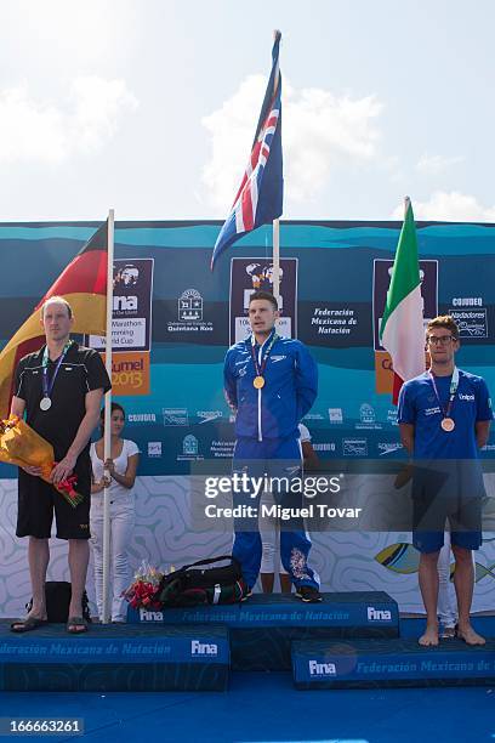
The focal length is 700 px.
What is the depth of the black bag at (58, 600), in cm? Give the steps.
Endpoints: (25, 605), (88, 605)
True size ≈ 38.3 cm
Size in pixels = 88 - 25 = 63 px
Distance = focal length × true size / size in pixels = 700 × 38.3 / 63 = 425.6 cm
